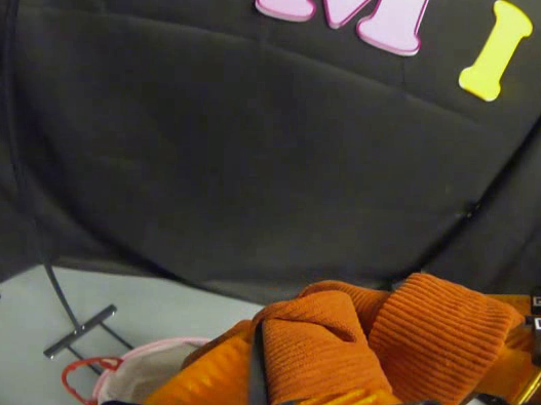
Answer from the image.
Comparing how far the spot at <311, 134> and the spot at <156, 61> are from the camera, the nearer is the spot at <156, 61>.
Of the spot at <356, 29> and the spot at <350, 250>, the one with the larger depth is the spot at <350, 250>.
The spot at <540, 248> sits 0.757 m from the camera.
Measured from the camera, the spot at <205, 155> is 0.722 m away.
The scene depth at the spot at <271, 267> is 1.040 m.
